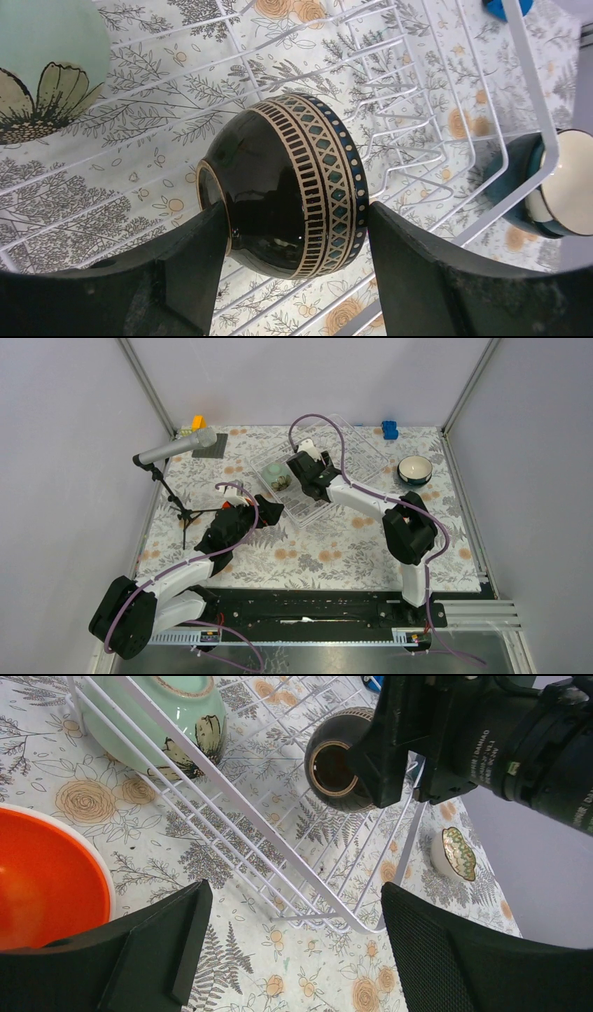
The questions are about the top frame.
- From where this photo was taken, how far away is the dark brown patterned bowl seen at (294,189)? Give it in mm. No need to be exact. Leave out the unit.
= 126
